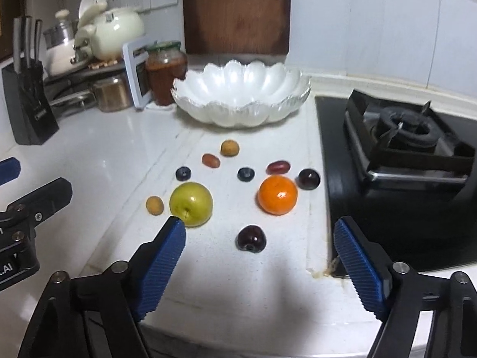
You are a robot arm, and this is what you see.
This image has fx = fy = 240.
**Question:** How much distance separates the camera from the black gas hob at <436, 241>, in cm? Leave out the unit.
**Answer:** 20.8

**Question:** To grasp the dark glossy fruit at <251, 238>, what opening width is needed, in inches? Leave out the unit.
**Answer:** 1.1

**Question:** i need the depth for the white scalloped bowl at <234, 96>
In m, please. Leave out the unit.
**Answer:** 0.540

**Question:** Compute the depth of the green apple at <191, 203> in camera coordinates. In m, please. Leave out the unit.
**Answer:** 0.231

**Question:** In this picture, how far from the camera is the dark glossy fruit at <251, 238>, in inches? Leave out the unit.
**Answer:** 8.6

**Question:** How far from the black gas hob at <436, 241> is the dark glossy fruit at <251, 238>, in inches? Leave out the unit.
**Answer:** 8.6

